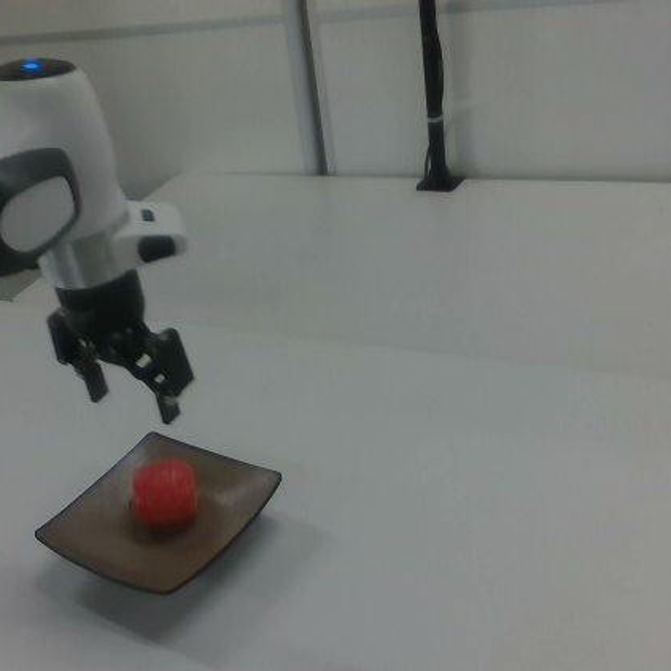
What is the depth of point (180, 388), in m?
0.881
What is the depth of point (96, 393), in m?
0.967
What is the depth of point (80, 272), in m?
0.806
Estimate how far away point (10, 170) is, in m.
0.697
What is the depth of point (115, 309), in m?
0.842
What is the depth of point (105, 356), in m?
0.907
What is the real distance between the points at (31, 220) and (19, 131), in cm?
6.6
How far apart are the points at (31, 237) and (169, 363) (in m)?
0.196
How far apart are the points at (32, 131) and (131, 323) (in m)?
0.204
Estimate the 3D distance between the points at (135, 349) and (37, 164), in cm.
21.5
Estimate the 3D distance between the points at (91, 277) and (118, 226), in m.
0.048
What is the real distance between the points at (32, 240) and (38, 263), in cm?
10.7
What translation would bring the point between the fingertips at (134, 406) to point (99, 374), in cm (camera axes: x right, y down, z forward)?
-3.6, -3.2, 1.1
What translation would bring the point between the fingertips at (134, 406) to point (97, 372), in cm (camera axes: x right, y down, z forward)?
-3.7, -3.3, 0.8
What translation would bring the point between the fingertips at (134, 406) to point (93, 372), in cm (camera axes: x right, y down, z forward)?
-4.1, -3.3, 0.2
